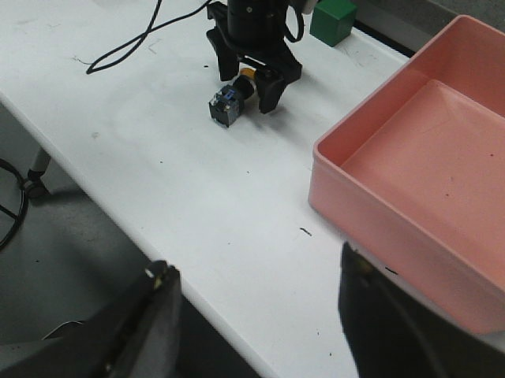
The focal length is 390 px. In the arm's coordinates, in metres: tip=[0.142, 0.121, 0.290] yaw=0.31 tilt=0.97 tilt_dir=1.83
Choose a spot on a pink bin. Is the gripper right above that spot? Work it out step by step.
Pink bin: pixel (409, 169)
Going straight down, the gripper lands: below the picture
Offset right in the picture ≈ 0.206 m
Offset up in the picture ≈ 0.244 m
Picture right, in the arm's axes = (cos(yaw), sin(yaw)) = (cos(0.31), sin(0.31)) = (0.952, 0.305)
Picture up, in the arm's axes = (-sin(yaw), cos(yaw)) = (-0.305, 0.952)
Move = offset right * picture right + offset up * picture up = 0.206 * (0.952, 0.305) + 0.244 * (-0.305, 0.952) = (0.122, 0.295) m
Goal = tip + move = (0.142, 0.121) + (0.122, 0.295) = (0.264, 0.416) m
Length of the move = sqrt(0.122^2 + 0.295^2) = 0.319 m
Lined up (within 0.02 m)? 0.319 >= 0.02, so no
